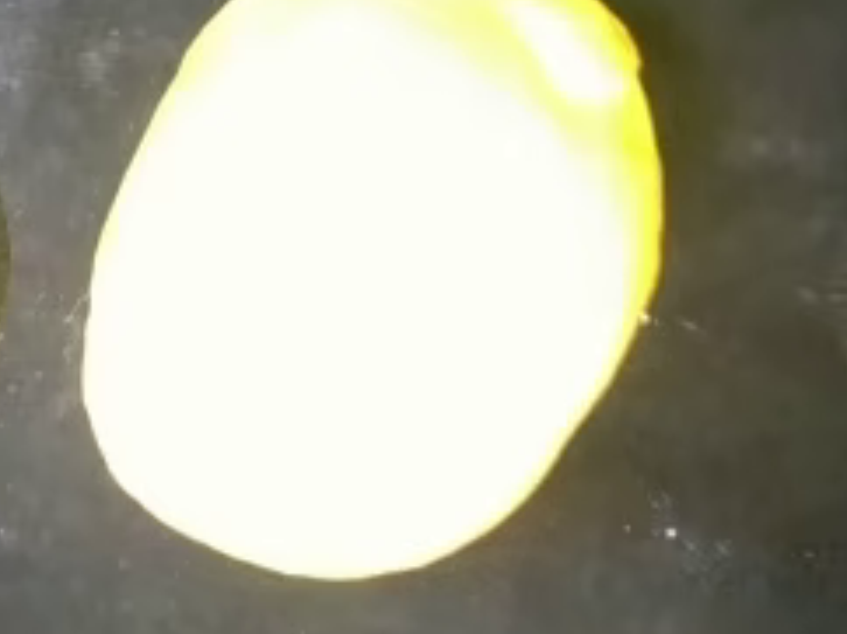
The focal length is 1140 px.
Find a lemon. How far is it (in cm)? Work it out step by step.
Pixel: (372, 257)
Edges: (123, 177), (627, 346)
Span in the image = √((627 - 123)² + (346 - 177)²) = 532 px
True span ≈ 5.6 cm
Distance from the camera = focal length · true span / span in the image = 1140 · 5.6 / 532 = 12.0 cm
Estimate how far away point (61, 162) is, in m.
0.167
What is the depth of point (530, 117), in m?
0.110
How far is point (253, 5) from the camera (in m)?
0.119
